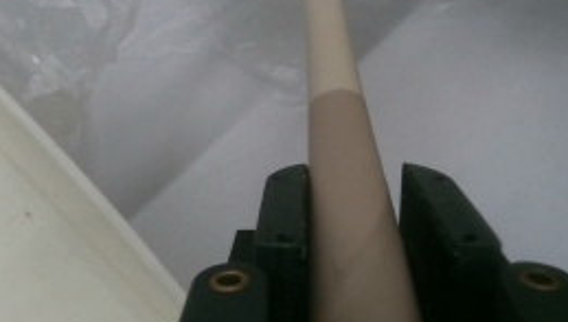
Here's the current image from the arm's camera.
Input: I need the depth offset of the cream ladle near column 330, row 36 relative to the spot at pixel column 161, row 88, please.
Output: about -0.08 m
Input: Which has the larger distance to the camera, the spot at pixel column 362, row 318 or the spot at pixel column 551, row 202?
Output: the spot at pixel column 551, row 202
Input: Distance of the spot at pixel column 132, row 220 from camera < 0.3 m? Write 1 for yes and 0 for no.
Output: 1
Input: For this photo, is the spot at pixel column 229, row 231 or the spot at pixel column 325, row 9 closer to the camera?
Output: the spot at pixel column 325, row 9
